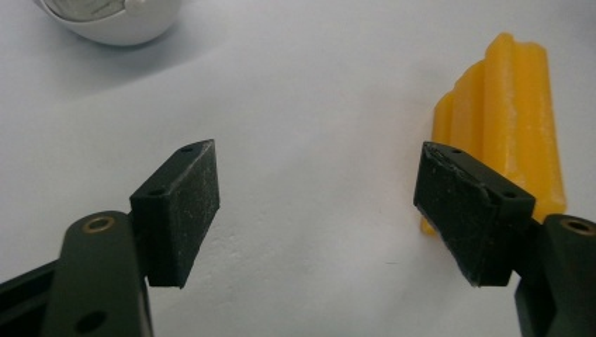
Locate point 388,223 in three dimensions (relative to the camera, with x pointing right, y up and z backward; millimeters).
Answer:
(56, -34, -183)

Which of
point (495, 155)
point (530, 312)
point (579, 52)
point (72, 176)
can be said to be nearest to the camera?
point (530, 312)

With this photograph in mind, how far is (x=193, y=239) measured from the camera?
87mm

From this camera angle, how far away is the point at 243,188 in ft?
0.59

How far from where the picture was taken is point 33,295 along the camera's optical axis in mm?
62

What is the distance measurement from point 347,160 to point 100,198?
147 mm

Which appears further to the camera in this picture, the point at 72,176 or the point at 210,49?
the point at 210,49

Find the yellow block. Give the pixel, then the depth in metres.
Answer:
[509, 120], 0.142 metres

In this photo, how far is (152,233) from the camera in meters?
0.07

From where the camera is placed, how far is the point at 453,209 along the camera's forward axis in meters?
0.09

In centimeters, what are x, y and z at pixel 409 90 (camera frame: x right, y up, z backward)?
(8.8, 6.0, -23.6)

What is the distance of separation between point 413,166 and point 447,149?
4.33 inches

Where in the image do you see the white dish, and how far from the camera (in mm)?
(113, 17), 174 mm

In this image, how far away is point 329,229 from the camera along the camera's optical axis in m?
0.18

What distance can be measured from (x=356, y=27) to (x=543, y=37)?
0.620ft

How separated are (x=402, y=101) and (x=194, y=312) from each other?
19.5 cm

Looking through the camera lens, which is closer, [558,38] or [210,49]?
[210,49]

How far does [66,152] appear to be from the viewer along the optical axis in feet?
0.57

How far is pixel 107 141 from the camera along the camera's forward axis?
182mm
